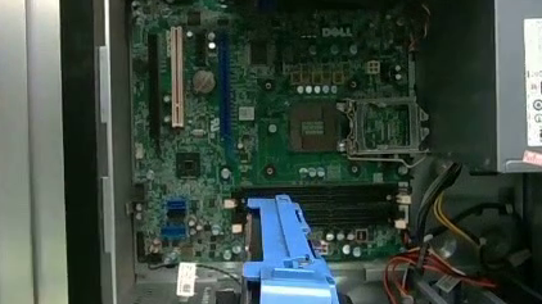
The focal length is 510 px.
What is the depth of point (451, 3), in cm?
37.1
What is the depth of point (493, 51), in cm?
31.1
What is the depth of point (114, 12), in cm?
32.8
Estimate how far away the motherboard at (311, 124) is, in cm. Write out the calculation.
Actual span ≈ 24.7 cm
Opposite edges: (133, 126), (422, 123)
Span in the image = √((422 - 133)² + (126 - 123)²) = 289 px
Distance = focal length × actual span / span in the image = 510 × 24.7 / 289 = 43.6 cm
